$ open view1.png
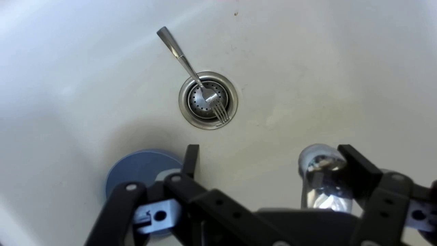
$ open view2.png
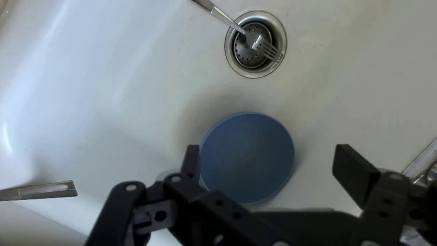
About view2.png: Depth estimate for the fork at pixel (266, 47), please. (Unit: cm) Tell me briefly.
Close to 45.1 centimeters.
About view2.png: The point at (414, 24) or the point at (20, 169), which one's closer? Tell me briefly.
the point at (20, 169)
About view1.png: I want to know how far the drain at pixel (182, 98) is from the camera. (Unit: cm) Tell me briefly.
Looks like 48.5 centimeters.
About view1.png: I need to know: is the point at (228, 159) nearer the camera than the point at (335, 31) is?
no
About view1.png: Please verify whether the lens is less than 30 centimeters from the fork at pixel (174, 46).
no
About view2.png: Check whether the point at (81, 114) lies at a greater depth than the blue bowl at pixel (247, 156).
no
